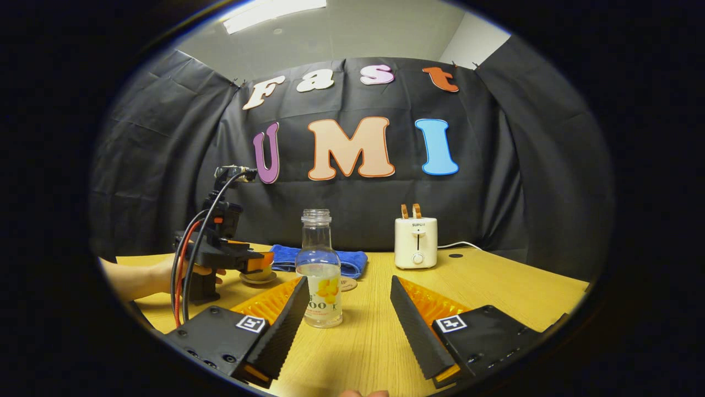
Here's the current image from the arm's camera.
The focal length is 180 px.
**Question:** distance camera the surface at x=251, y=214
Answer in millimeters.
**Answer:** 835 millimeters, roughly.

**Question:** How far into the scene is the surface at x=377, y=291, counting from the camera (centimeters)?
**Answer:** It's 33.6 centimeters away.

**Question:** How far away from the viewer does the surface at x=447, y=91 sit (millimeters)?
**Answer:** Around 681 millimeters.

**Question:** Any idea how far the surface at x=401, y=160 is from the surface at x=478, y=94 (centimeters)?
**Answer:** Just about 76.0 centimeters.

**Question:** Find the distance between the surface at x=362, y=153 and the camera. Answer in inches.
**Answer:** Around 28.3 inches.

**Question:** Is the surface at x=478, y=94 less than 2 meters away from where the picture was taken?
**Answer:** yep

